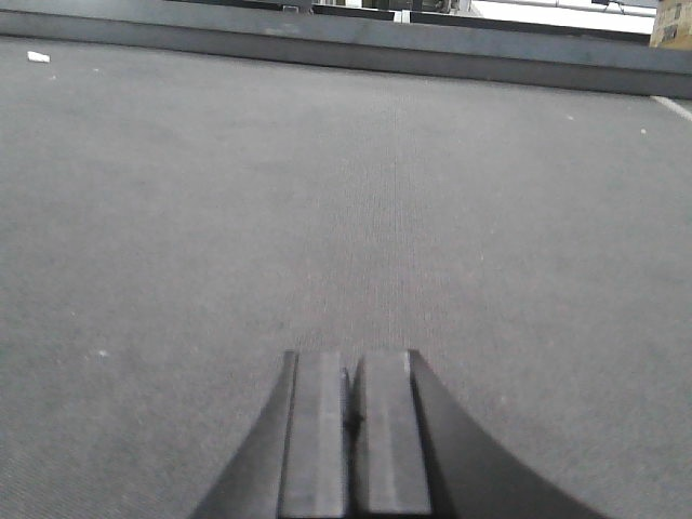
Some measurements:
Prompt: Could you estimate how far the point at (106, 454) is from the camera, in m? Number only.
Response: 0.252

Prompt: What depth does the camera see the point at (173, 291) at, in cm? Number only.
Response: 36.4

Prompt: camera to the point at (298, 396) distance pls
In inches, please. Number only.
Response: 3.8

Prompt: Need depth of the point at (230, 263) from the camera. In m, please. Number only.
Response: 0.399

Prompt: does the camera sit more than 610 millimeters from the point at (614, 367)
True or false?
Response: false

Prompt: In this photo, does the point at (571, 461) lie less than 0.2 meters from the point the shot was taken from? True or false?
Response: false

